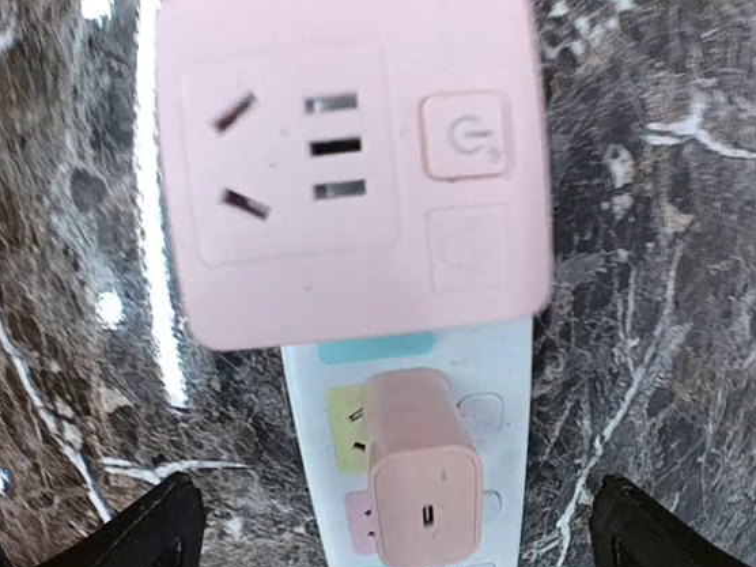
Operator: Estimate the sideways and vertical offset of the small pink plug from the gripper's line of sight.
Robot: Right by 0.6 centimeters / up by 0.6 centimeters
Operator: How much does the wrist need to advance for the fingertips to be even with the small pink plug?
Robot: 0.9 centimeters
